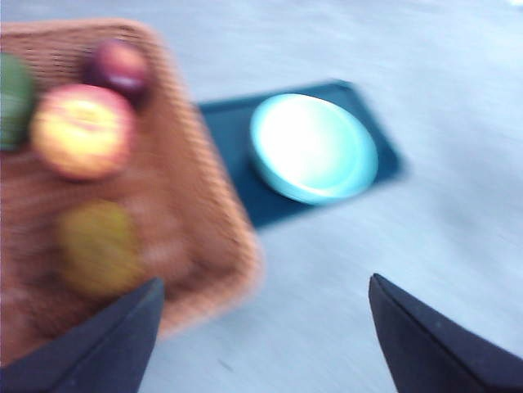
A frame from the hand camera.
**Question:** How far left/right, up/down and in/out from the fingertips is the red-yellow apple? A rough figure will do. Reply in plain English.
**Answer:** The move is 0.14 m left, 0.02 m up and 0.17 m forward.

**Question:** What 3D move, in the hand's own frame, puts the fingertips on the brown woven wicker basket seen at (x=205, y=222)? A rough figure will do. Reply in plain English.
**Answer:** In the end effector's own frame, reaching the brown woven wicker basket seen at (x=205, y=222) takes a move of 0.05 m left, 0.06 m down and 0.18 m forward.

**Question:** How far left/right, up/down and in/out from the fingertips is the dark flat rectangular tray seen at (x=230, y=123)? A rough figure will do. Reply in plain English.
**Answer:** The move is 0.04 m left, 0.00 m up and 0.32 m forward.

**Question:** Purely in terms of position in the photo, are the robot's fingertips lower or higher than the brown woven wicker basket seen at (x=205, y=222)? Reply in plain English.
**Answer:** In the photo, the robot's fingertips appear lower than the brown woven wicker basket seen at (x=205, y=222).

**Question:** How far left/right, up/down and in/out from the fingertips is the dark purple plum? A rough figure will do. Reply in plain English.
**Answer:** The move is 0.13 m left, 0.06 m up and 0.23 m forward.

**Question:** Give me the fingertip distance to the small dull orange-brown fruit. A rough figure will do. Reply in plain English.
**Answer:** About 0.18 m from the small dull orange-brown fruit.

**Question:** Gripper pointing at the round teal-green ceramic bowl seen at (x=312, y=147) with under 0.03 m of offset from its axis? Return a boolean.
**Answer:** false

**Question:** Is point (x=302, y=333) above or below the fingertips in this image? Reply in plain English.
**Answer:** In the image, point (x=302, y=333) is below the fingertips.

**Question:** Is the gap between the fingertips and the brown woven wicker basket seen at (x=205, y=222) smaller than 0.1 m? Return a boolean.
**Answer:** false

